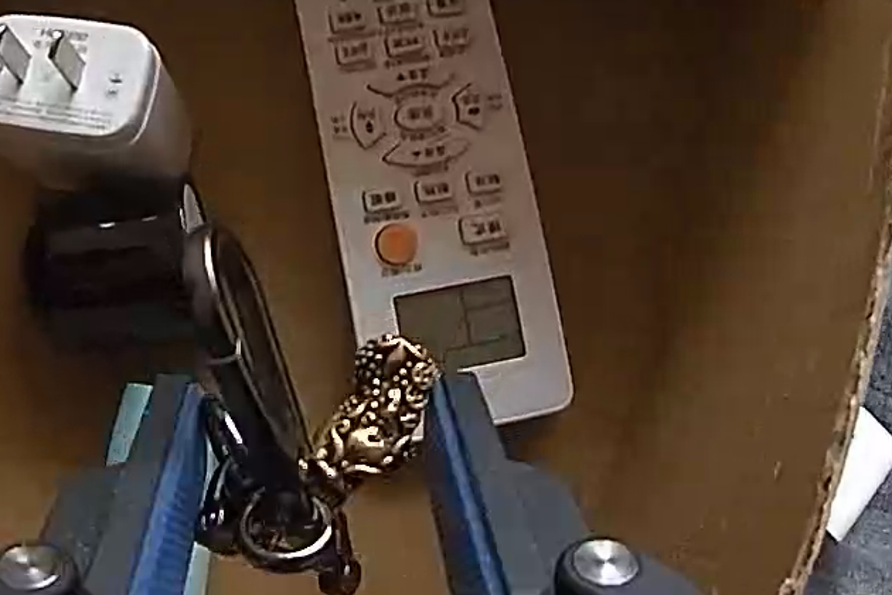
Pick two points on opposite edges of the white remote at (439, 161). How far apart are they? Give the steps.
Physical size ≈ 4.7 cm
Endpoints: (327, 182), (524, 146)
Apparent size = √((524 − 327)² + (182 − 146)²) = 200 px
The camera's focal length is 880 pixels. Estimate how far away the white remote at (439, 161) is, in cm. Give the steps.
Depth = focal length × physical size ÷ apparent size = 880 × 4.7 ÷ 200 = 20.7 cm
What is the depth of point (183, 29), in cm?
23.4
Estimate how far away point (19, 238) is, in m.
0.220
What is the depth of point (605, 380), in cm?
20.1
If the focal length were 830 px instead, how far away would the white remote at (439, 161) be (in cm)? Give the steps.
Depth = focal length × physical size ÷ apparent size = 830 × 4.7 ÷ 200 = 19.5 cm
